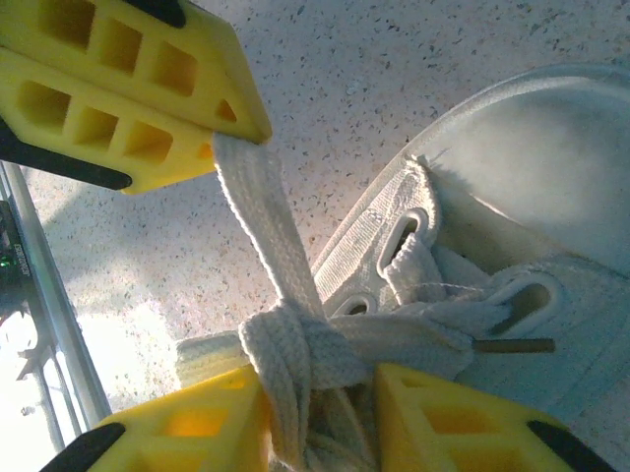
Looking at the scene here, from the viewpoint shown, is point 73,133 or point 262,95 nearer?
point 73,133

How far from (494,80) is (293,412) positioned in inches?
5.83

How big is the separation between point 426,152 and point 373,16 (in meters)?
0.109

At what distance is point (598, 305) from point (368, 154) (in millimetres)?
116

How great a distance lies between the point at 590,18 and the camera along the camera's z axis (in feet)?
0.455

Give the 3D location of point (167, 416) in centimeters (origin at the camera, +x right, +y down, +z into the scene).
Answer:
(-2.6, 3.1, 6.8)

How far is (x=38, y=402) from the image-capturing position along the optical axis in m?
0.348

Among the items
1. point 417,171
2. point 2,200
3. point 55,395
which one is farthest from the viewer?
point 2,200

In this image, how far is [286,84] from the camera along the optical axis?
217 mm

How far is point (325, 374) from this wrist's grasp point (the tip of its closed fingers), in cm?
1.6

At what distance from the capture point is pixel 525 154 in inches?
3.95

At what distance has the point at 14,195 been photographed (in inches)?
16.85

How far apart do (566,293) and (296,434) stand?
7.2 cm

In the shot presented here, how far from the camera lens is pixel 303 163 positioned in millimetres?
205

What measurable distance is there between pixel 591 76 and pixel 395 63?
100mm

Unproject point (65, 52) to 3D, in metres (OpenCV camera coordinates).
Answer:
(-0.055, -0.041, 0.083)

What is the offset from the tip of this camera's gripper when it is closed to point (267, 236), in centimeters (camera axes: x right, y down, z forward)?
(-1.3, -3.5, 0.1)

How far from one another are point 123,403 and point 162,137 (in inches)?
9.70

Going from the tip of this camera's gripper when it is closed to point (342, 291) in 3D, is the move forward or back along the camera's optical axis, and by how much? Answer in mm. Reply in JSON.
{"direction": "forward", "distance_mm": 32}

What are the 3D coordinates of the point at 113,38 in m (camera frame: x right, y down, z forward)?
(-0.046, -0.045, 0.086)

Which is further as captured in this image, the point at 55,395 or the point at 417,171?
the point at 55,395

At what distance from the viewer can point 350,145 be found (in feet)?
0.623

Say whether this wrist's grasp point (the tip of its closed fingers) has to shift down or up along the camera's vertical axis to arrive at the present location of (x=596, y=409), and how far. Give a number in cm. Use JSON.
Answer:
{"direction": "down", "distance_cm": 2.2}

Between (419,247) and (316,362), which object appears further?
(419,247)

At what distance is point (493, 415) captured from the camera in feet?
0.212

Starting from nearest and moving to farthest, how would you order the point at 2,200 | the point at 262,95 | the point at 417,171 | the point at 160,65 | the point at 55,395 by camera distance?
the point at 160,65
the point at 417,171
the point at 262,95
the point at 55,395
the point at 2,200

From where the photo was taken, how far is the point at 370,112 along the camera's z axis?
18.5 centimetres
